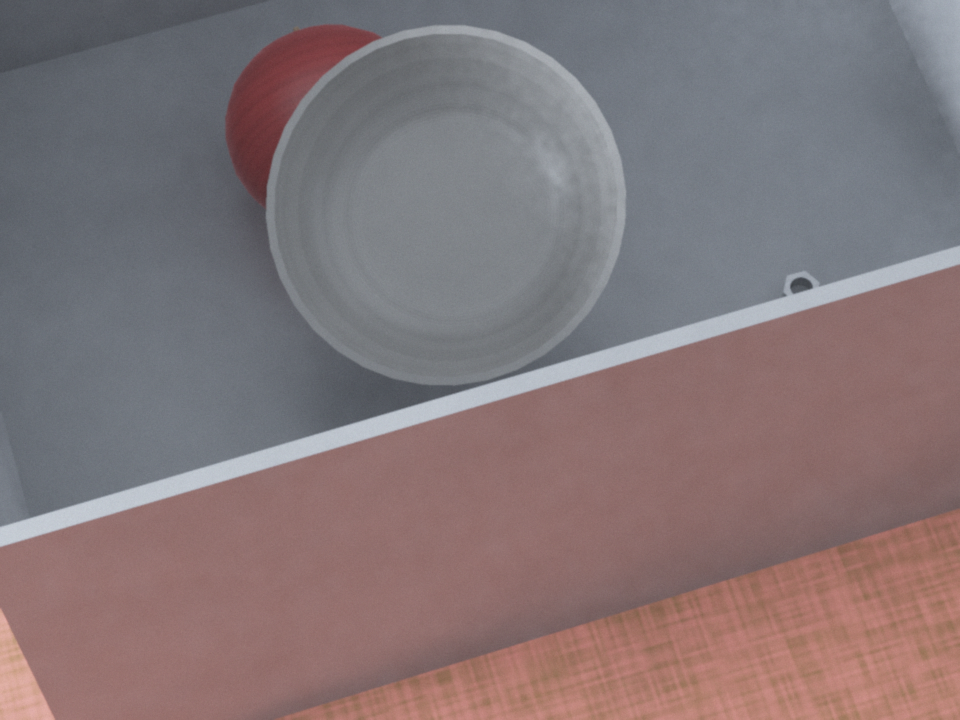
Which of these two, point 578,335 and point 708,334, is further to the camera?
point 578,335

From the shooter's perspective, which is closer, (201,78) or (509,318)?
(509,318)

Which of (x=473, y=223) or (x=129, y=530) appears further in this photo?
(x=473, y=223)

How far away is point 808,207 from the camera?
102.9cm

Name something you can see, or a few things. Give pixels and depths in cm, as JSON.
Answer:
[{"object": "bowl", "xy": [446, 205], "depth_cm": 96.0}]

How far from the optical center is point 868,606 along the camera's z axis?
960mm

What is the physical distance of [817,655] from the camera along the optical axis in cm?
95.2

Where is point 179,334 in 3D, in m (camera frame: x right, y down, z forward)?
(-0.116, -0.010, 1.005)

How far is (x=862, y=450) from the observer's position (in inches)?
34.96

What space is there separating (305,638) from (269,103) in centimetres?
20.9

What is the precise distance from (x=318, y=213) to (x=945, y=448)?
241 millimetres

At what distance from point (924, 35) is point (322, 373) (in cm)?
27.5

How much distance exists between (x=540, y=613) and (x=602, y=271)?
124 mm

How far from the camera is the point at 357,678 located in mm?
931

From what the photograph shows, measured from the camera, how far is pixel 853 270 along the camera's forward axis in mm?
1017

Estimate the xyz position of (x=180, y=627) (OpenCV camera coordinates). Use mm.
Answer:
(-96, 85, 833)

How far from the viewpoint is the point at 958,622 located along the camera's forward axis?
0.957 meters

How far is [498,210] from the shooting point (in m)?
0.958
